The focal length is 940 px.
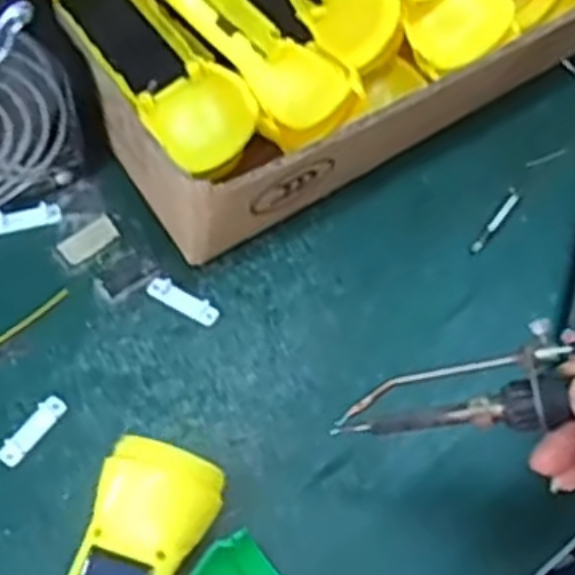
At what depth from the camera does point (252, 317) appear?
0.474 meters

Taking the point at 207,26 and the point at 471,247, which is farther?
the point at 471,247

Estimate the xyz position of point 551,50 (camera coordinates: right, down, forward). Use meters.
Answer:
(0.134, -0.120, 0.482)

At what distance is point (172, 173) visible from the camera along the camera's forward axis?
41.8 cm

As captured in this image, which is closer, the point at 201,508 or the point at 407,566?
the point at 201,508

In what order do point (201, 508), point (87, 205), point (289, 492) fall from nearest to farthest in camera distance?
point (201, 508) → point (289, 492) → point (87, 205)

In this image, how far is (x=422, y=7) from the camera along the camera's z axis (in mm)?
485

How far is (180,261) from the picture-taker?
0.479 m

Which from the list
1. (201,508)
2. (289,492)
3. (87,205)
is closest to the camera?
(201,508)

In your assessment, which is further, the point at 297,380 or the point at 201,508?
the point at 297,380

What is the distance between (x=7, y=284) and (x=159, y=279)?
0.077m

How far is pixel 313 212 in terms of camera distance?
502mm

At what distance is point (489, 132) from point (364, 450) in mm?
200

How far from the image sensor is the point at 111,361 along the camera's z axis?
45.9cm

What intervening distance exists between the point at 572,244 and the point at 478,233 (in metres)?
0.051

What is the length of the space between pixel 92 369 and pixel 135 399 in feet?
0.087

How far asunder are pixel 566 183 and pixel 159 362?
0.243 m

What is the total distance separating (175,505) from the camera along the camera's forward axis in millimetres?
382

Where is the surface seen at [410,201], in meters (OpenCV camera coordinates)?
(0.066, -0.046, 0.507)

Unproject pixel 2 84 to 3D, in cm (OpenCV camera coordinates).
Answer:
(-12.2, -8.7, 40.2)

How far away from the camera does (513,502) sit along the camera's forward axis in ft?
1.475

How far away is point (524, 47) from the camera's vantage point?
47.1cm

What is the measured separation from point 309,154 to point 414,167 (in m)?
0.100
